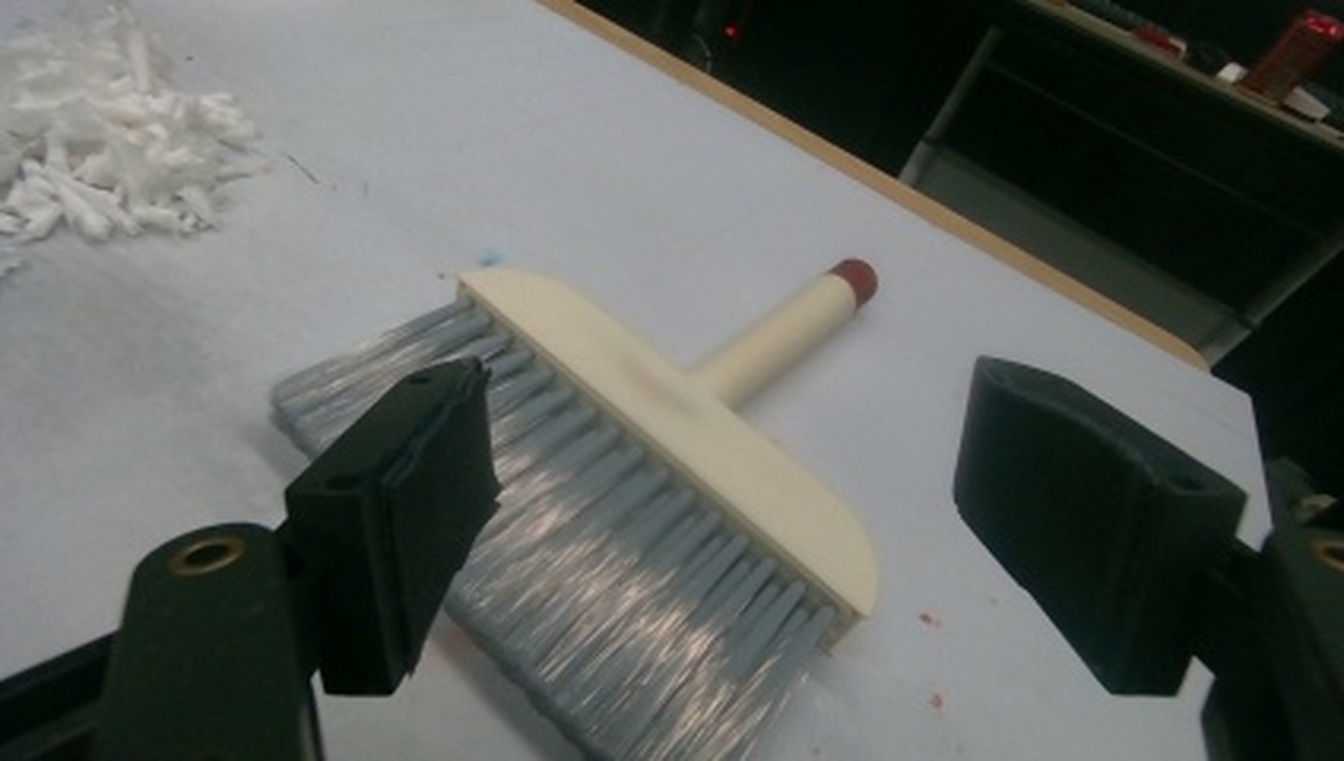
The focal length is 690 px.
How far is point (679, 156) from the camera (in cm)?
39.1
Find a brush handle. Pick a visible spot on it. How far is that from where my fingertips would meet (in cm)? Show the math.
Where the fingertips would meet: at (725, 420), depth ~ 11.2 cm
Brush handle: at (800, 325), depth ~ 28.2 cm
Forward = object depth - fingertip depth = 28.2 - 11.2 = 17.0 cm
Right of the fingertips ~ 4.4 cm
Down from the fingertips ~ -2.9 cm
Total distance = sqrt(forward**2 + right**2 + down**2) = sqrt(17.0**2 + 4.4**2 + (-2.9)**2) = 17.8 cm
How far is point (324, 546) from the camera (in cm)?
6.5
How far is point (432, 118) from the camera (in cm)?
33.6
